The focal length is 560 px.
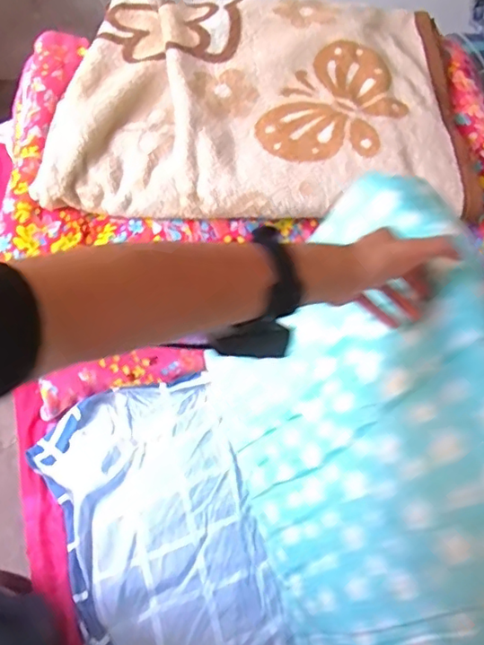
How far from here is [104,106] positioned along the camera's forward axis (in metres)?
0.846

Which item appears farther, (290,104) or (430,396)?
(290,104)

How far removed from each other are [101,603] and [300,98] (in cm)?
82.8

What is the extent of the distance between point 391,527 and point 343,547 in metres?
0.087

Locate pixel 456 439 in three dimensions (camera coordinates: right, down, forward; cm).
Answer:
(17.6, 9.6, 45.7)

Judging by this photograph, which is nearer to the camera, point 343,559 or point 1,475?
point 343,559

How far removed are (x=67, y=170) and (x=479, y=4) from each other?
103.7 centimetres

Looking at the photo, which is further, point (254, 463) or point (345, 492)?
point (254, 463)

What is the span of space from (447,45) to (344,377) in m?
0.777

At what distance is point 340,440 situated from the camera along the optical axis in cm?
59.5

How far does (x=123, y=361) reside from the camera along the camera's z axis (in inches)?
36.38

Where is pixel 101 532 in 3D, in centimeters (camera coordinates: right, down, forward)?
(-21.1, 31.5, 84.0)

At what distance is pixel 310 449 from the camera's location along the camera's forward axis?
25.32 inches

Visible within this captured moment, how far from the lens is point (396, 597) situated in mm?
532

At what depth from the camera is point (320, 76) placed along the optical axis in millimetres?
923

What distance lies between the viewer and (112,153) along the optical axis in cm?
82.5

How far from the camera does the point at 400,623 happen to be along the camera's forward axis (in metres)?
0.527

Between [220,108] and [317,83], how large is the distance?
0.577ft

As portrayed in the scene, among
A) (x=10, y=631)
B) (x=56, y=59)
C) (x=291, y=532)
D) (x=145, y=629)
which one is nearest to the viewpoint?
(x=10, y=631)

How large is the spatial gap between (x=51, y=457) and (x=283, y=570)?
1.442ft

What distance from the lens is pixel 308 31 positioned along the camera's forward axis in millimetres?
959

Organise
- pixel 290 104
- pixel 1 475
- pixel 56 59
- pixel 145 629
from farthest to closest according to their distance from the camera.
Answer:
pixel 1 475
pixel 56 59
pixel 290 104
pixel 145 629

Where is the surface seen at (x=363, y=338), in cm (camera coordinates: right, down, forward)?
(12.8, 1.7, 58.4)
